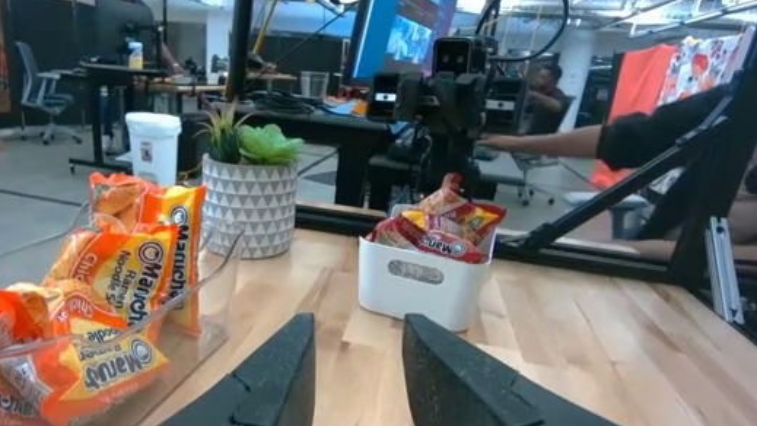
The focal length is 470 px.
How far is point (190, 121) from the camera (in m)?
4.24
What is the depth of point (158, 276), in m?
0.40
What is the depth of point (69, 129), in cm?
569.0
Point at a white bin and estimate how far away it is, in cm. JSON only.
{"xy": [153, 127], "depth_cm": 398.6}
